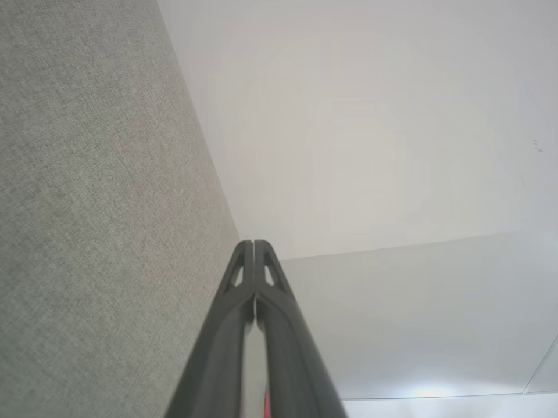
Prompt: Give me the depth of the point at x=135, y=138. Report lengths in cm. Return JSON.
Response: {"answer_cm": 21.4}

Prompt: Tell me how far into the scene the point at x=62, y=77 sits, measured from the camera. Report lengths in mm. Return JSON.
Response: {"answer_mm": 151}

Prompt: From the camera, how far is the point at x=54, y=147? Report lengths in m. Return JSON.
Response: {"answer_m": 0.142}

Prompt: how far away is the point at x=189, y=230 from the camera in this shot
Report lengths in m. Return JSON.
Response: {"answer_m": 0.284}

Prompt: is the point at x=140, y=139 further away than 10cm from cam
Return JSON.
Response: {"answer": true}

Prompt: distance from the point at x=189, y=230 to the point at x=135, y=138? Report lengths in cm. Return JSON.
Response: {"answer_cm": 10.7}

